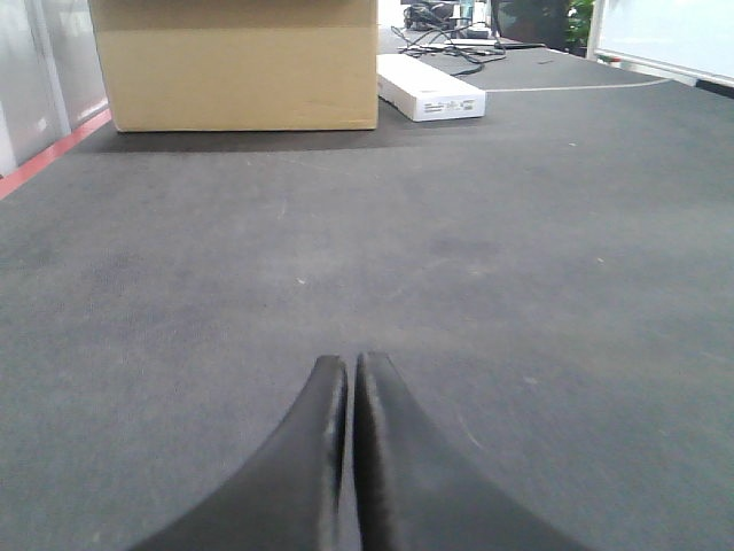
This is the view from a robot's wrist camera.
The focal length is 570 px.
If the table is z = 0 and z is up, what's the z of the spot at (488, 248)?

It's 0mm up.

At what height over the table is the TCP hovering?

The tips are 165mm up.

